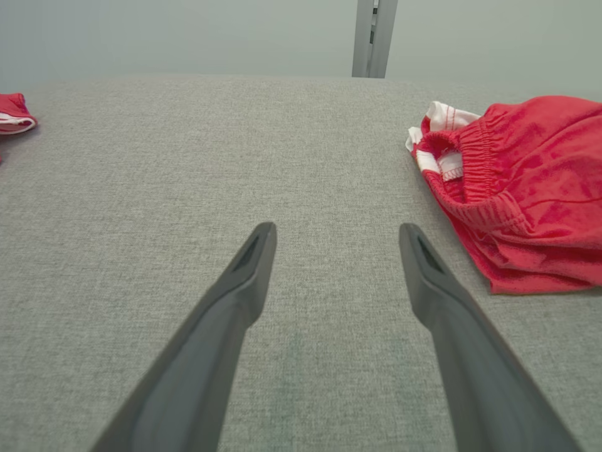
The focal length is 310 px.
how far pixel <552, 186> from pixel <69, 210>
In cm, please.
29.4
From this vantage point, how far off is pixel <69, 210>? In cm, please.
20.7
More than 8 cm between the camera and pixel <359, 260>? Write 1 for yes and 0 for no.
1
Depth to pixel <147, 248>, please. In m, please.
0.184
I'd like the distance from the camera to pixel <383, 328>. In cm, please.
14.9
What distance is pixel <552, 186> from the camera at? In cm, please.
15.6
